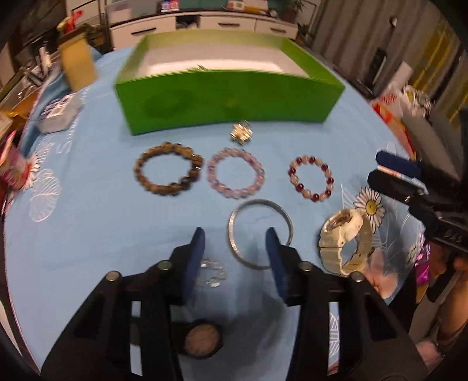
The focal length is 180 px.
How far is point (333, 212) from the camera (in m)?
0.171
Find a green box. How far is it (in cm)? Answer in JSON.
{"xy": [228, 99], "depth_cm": 17.5}
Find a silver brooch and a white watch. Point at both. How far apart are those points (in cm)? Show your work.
Silver brooch: at (241, 133), depth ≈ 18.8 cm
White watch: at (342, 234), depth ≈ 12.3 cm
Difference in the image plane ≈ 12.5 cm
Depth difference = 18.8 − 12.3 = 6.5 cm
Total distance = √(difference in the image plane² + depth difference²) = √(12.5² + 6.5²) = 14.1 cm
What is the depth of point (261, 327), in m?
0.111
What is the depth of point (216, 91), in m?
0.162
